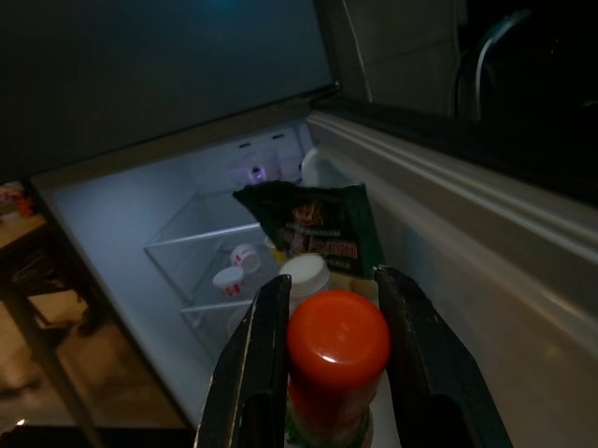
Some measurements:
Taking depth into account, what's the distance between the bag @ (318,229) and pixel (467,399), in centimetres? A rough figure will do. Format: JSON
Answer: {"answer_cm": 26}
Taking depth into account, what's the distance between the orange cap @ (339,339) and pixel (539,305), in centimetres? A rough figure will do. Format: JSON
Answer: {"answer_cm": 10}
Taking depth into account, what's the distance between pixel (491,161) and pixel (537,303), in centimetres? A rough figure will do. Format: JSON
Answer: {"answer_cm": 6}
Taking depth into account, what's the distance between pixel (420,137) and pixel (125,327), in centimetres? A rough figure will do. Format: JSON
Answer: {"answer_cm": 64}
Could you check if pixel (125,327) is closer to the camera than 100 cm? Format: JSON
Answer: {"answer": true}
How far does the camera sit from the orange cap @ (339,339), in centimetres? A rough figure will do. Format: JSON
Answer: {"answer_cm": 8}
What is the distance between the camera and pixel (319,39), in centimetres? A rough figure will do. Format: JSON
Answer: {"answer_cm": 37}
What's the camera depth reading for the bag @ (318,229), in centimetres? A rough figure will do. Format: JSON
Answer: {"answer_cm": 33}
